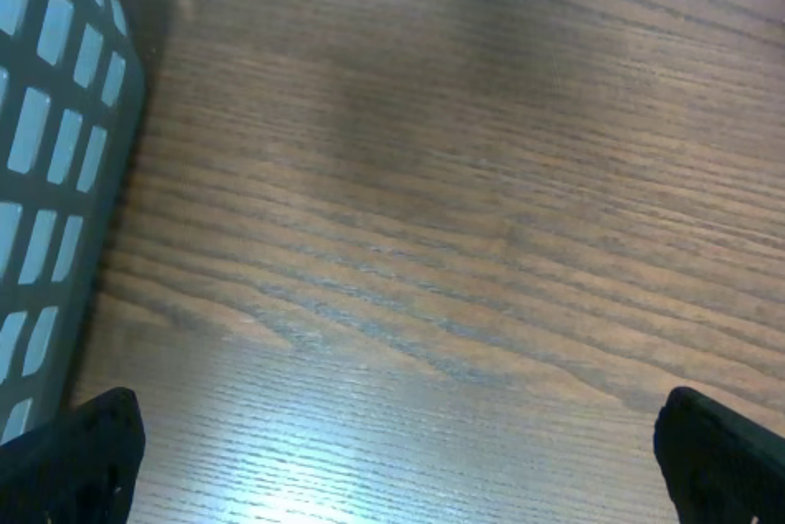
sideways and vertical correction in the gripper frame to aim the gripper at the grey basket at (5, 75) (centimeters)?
Left by 11.0 centimetres / up by 4.5 centimetres

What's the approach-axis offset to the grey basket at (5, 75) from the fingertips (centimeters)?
Roughly 8.2 centimetres

